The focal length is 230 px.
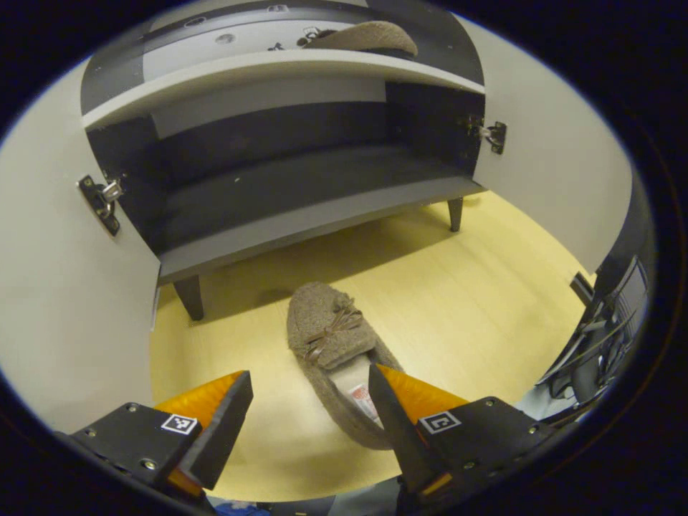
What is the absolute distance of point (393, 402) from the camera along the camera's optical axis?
0.304ft

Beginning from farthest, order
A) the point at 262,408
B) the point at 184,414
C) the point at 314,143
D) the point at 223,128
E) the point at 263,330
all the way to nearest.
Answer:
1. the point at 314,143
2. the point at 223,128
3. the point at 263,330
4. the point at 262,408
5. the point at 184,414

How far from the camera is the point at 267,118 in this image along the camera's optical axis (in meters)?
0.303

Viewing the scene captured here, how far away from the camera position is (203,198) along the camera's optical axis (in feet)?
0.814

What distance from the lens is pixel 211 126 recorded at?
268 mm

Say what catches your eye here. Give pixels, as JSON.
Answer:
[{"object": "floor shoe", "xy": [333, 357]}]

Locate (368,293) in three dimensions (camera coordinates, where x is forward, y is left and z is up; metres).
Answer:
(0.268, -0.029, -0.047)

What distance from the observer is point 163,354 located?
181mm

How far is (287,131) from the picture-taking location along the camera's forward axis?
33.5 centimetres

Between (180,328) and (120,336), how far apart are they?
0.133 m

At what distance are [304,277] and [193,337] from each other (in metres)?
0.160

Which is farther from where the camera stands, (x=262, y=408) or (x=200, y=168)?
(x=200, y=168)

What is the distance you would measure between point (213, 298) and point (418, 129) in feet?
1.483

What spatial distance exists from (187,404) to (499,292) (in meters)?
0.361

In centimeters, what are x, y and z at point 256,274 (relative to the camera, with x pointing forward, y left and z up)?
(28.2, 11.4, -2.5)

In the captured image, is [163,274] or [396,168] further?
[396,168]

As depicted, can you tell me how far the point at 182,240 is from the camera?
0.631ft

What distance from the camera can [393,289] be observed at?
0.272m
